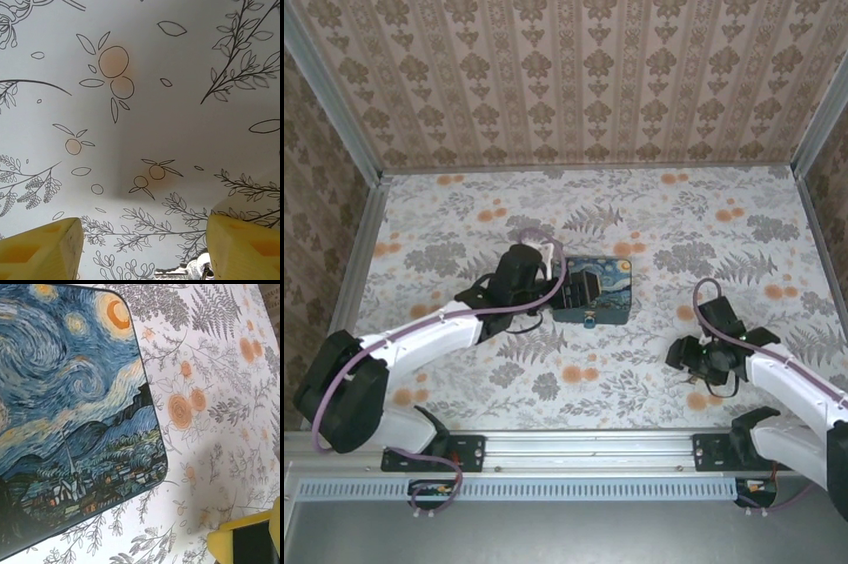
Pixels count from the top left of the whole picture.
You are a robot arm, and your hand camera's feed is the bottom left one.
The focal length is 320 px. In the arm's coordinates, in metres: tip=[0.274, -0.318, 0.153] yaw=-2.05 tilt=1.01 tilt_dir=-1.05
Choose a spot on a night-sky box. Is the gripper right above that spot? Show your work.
Night-sky box: at (4, 402)
Where the gripper would land: (18, 512)
Error right in the picture ≈ -0.012 m
Error up in the picture ≈ 0.047 m
Picture right, in the arm's axes = (cos(yaw), sin(yaw)) = (cos(-2.05), sin(-2.05)) = (-0.461, -0.887)
Picture up, in the arm's axes = (-sin(yaw), cos(yaw)) = (0.887, -0.461)
Move = error right · picture right + error up · picture up = -0.012 · (-0.461, -0.887) + 0.047 · (0.887, -0.461) = (0.047, -0.011) m
Target = tip + move = (0.274, -0.318) + (0.047, -0.011) = (0.321, -0.329) m
Length of the move = √(0.047² + (-0.011)²) = 0.048 m
Lined up (within 0.02 m)? 0.048 ≥ 0.02, so no
